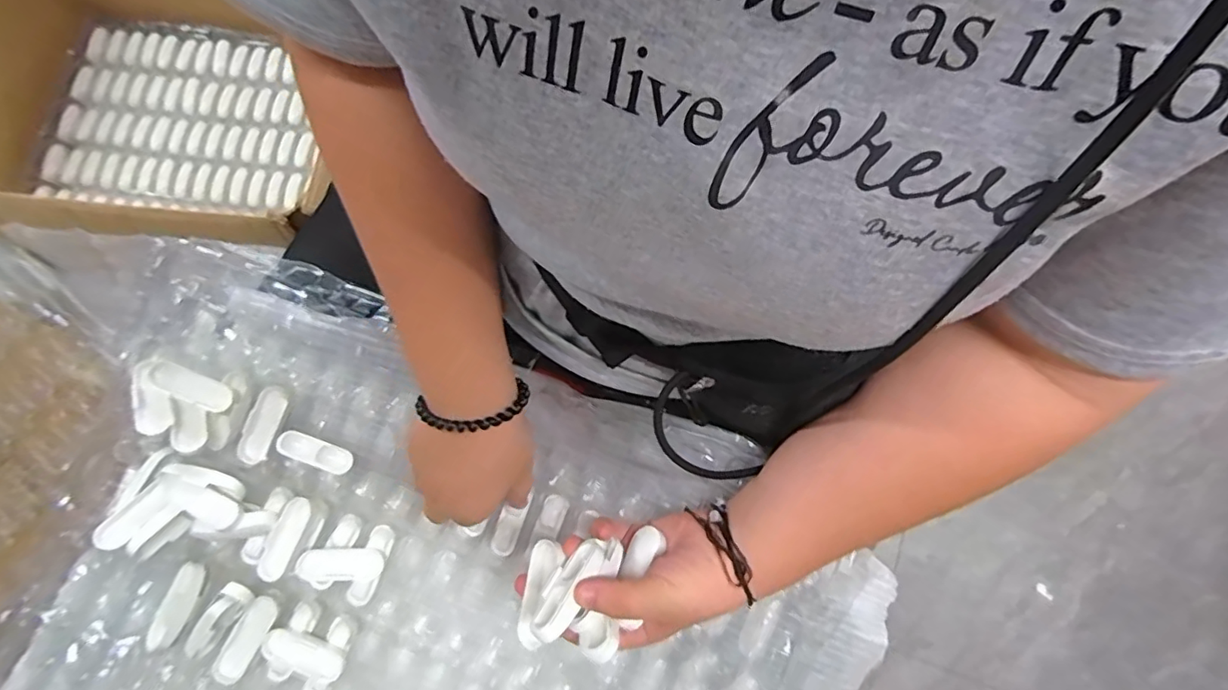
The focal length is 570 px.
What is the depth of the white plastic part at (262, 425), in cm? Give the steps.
Opposite edges: (278, 387), (245, 463)
Actual size ≈ 6.9 cm
Apparent size = √((278 - 245)² + (463 - 387)²) = 83 px
Distance from the camera = focal length · actual size / apparent size = 570 · 6.9 / 83 = 47.4 cm
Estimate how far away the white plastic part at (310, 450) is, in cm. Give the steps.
Opposite edges: (277, 438), (352, 466)
Actual size ≈ 6.7 cm
Apparent size = √((352 - 277)² + (466 - 438)²) = 80 px
Distance from the camera = focal length · actual size / apparent size = 570 · 6.7 / 80 = 47.7 cm
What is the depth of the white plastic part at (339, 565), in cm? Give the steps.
Opposite edges: (294, 566), (384, 566)
Actual size ≈ 7.3 cm
Apparent size = 384 - 294 = 90 px
Distance from the camera = focal length · actual size / apparent size = 570 · 7.3 / 90 = 46.2 cm
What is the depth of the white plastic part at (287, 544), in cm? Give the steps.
Opposite edges: (303, 497), (262, 580)
Actual size ≈ 7.4 cm
Apparent size = √((303 - 262)² + (580 - 497)²) = 93 px
Distance from the camera = focal length · actual size / apparent size = 570 · 7.4 / 93 = 45.4 cm
